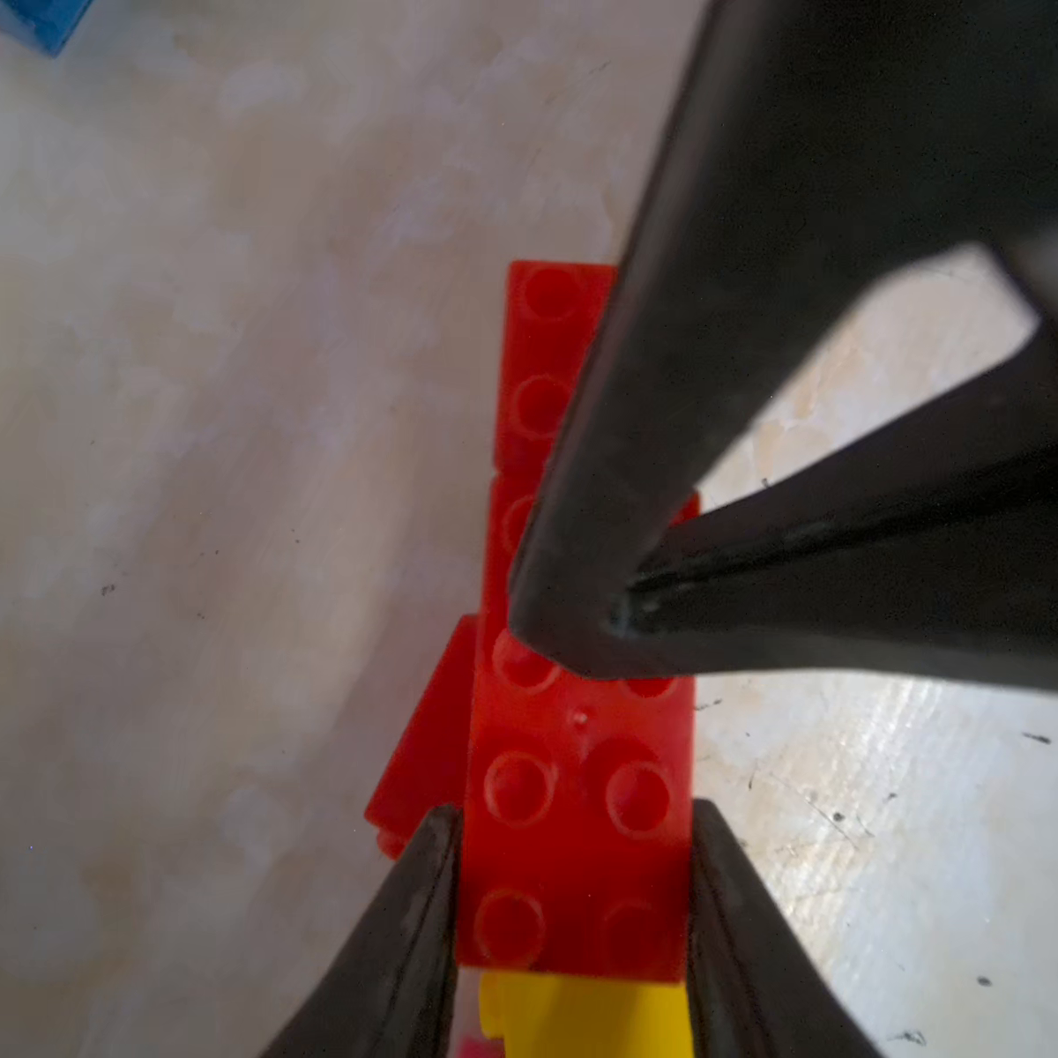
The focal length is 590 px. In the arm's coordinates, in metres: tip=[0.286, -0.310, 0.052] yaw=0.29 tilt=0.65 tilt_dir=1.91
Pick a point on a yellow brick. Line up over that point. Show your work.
Yellow brick: at (588, 1017)
Where the gripper would land: (561, 842)
Offset right in the picture ≈ 0.004 m
Offset up in the picture ≈ -0.024 m
Picture right, in the arm's axes = (cos(yaw), sin(yaw)) = (cos(0.29), sin(0.29)) = (0.958, 0.286)
Picture up, in the arm's axes = (-sin(yaw), cos(yaw)) = (-0.286, 0.958)
Move = offset right × picture right + offset up × picture up = 0.004 × (0.958, 0.286) + (-0.024) × (-0.286, 0.958) = (0.011, -0.022) m
Target = tip + move = (0.286, -0.310) + (0.011, -0.022) = (0.297, -0.332) m
Length of the move = √(0.011² + (-0.022)²) = 0.025 m
Already lined up (within 0.02 m)? 0.025 ≥ 0.02, so no
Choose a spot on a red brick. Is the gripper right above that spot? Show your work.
Red brick: at (579, 741)
Where the gripper would land: (561, 842)
Offset right in the picture ≈ 0.003 m
Offset up in the picture ≈ 0.017 m
Picture right, in the arm's axes = (cos(yaw), sin(yaw)) = (cos(0.29), sin(0.29)) = (0.958, 0.286)
Picture up, in the arm's axes = (-sin(yaw), cos(yaw)) = (-0.286, 0.958)
Move = offset right × picture right + offset up × picture up = 0.003 × (0.958, 0.286) + 0.017 × (-0.286, 0.958) = (-0.002, 0.017) m
Target = tip + move = (0.286, -0.310) + (-0.002, 0.017) = (0.284, -0.293) m
Length of the move = √((-0.002)² + 0.017²) = 0.017 m
Lined up (within 0.02 m)? 0.017 < 0.02, so yes
